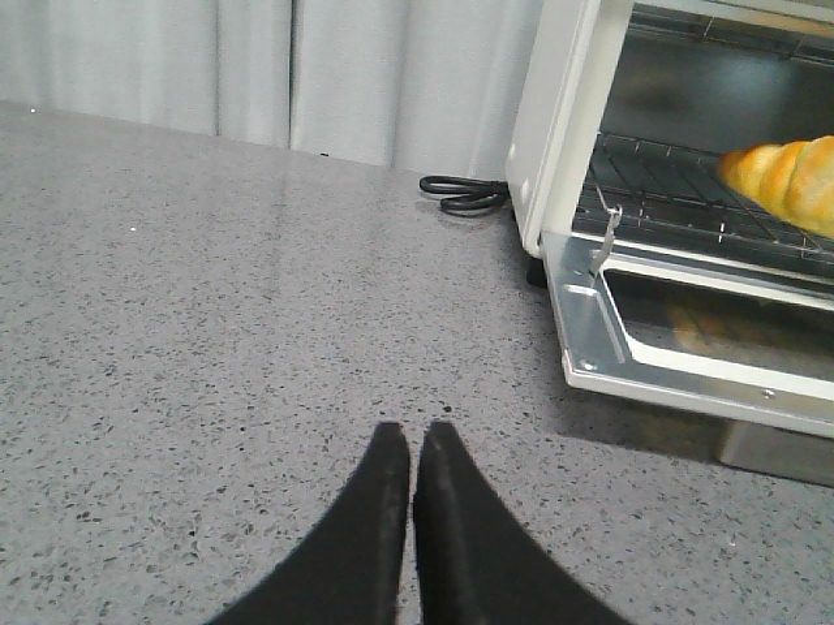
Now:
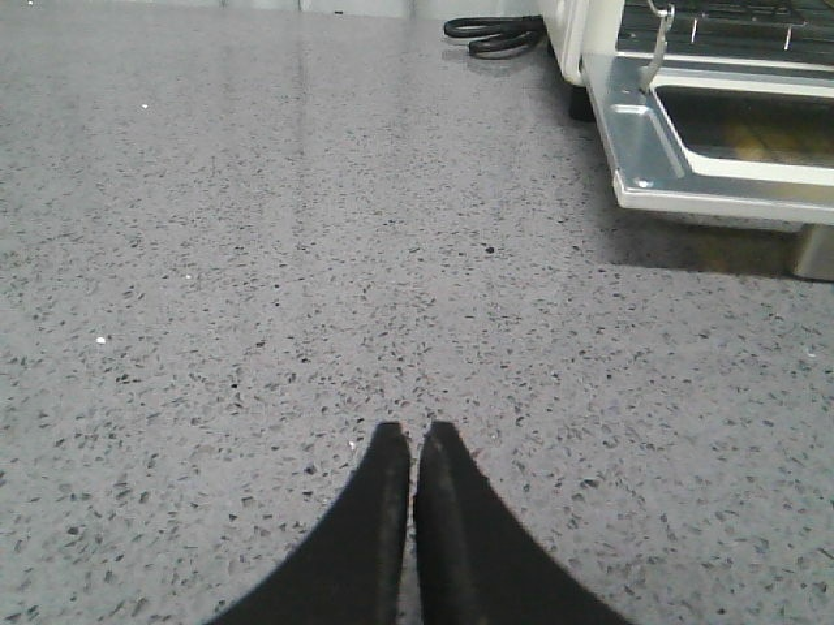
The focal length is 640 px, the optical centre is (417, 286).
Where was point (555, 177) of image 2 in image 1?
[511, 340]
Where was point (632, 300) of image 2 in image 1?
[574, 473]
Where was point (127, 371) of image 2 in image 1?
[87, 510]
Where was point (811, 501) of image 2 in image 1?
out of view
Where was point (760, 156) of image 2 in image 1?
[695, 340]
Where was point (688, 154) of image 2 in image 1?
[629, 340]
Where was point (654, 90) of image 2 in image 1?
[603, 273]
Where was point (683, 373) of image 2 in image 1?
[617, 553]
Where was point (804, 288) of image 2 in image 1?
[728, 475]
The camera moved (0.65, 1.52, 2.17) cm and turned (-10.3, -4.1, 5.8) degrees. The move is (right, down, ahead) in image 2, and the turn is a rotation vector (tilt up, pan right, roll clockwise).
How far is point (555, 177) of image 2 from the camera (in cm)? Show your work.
In image 1: (511, 340)
Lens distortion: small
Corrected for the turn = (511, 340) rotated by (10.3, 4.1, -5.8) degrees = (558, 212)
Shift in y = 212 − 177 = 35 px
Pixels from centre = 212 − 286 = -74 px
Depth = (focal length × move down − pixels from centre × move ahead) ÷ shift = (640 × 1.52 − (-74) × 2.17) ÷ 35 = (972.8 − (-160.58)) ÷ 35 = 1133.38 ÷ 35 = 32.4 cm
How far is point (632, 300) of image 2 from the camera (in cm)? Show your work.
In image 1: (574, 473)
Lens distortion: small
Corrected for the turn = (574, 473) rotated by (10.3, 4.1, -5.8) degrees = (630, 337)
Shift in y = 337 − 300 = 37 px
Pixels from centre = 337 − 286 = 51 px
Depth = (focal length × move down − pixels from centre × move ahead) ÷ shift = (640 × 1.52 − 51 × 2.17) ÷ 37 = (972.8 − 110.67) ÷ 37 = 862.13 ÷ 37 = 23.3 cm
